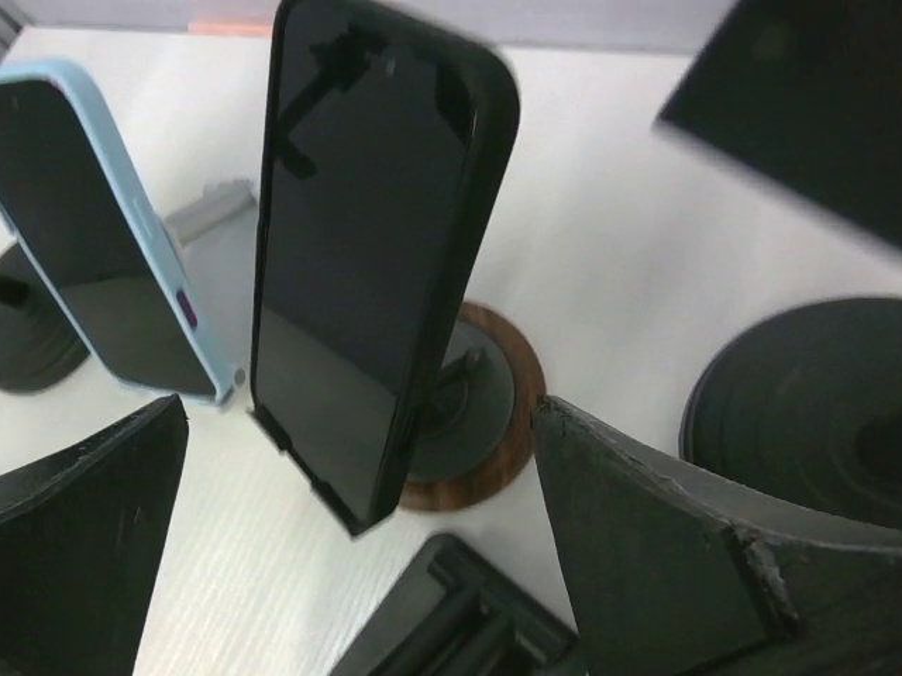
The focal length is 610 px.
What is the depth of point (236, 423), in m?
0.296
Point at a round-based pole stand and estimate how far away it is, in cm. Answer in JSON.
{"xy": [24, 345], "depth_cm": 35.4}
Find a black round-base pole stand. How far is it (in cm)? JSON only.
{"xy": [472, 457], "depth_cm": 23.7}
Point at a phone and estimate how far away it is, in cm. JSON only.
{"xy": [393, 102], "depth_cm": 13.3}
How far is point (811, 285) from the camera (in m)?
0.224
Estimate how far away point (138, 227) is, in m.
0.219
